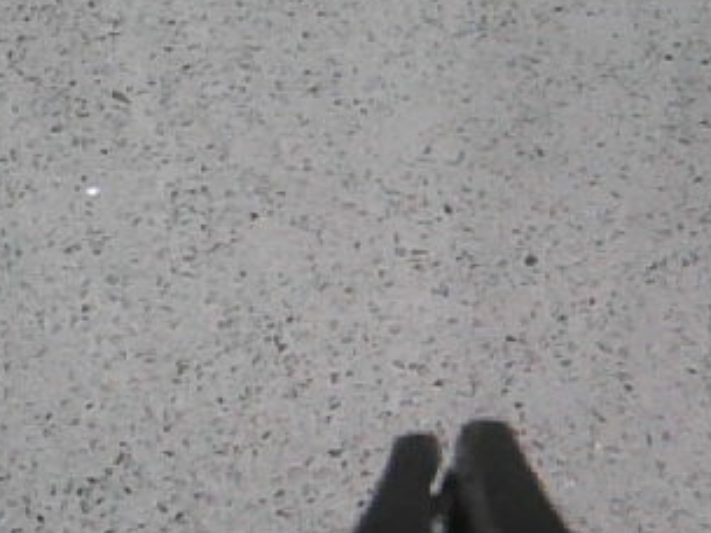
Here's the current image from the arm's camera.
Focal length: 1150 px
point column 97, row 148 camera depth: 32 cm
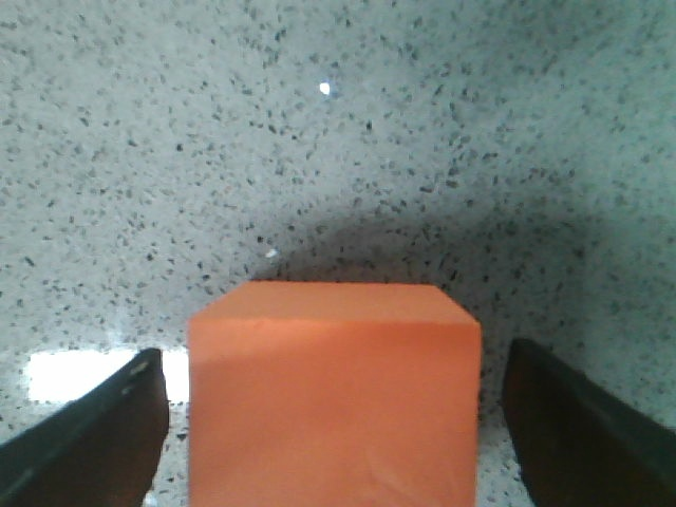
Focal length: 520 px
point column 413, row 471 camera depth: 10 cm
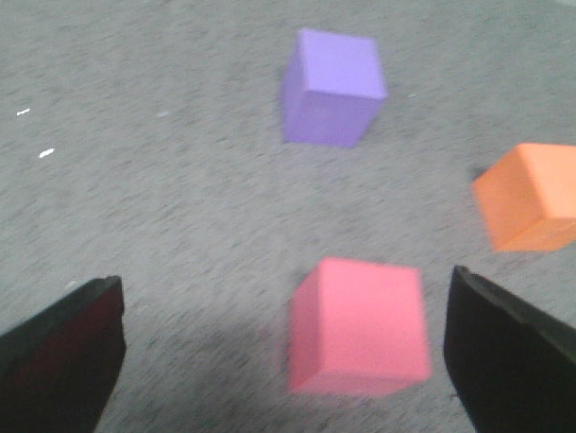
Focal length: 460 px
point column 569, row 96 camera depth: 49 cm
